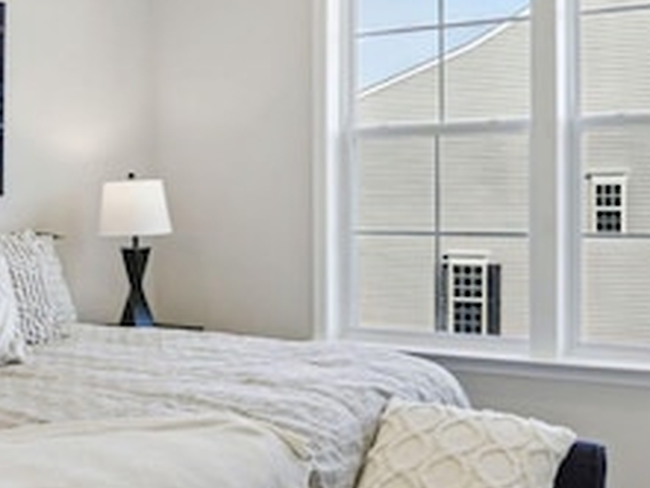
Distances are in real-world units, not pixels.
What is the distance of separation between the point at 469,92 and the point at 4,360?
7.10 feet

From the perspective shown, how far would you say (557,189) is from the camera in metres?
3.81

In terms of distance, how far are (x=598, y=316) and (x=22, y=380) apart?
2201 millimetres

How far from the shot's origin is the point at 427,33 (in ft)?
13.8

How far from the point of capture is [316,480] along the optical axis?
6.73 ft

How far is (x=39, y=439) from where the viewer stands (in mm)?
1875

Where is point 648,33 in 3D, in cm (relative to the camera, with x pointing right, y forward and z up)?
(119, 373, 77)

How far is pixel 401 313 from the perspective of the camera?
424 centimetres

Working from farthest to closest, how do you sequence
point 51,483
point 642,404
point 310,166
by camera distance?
point 310,166 → point 642,404 → point 51,483

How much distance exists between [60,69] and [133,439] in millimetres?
2722

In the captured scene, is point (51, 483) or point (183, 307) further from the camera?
point (183, 307)

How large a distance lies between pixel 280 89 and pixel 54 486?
3.03m

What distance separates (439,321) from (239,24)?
1.61 m

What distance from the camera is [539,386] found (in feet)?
12.6

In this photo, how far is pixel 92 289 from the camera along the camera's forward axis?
444 cm

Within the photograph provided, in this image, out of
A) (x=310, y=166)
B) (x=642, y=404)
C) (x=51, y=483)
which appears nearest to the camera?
(x=51, y=483)

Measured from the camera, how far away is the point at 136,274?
4.30m

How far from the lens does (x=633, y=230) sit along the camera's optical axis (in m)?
3.75

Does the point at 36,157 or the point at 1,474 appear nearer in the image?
the point at 1,474

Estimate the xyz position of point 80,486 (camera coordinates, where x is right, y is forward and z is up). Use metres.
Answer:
(-0.40, 1.61, -0.40)

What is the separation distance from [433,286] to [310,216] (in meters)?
0.63

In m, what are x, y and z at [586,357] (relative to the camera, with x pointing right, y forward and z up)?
(0.99, 3.79, -0.43)

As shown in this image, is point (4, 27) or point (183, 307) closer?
point (4, 27)
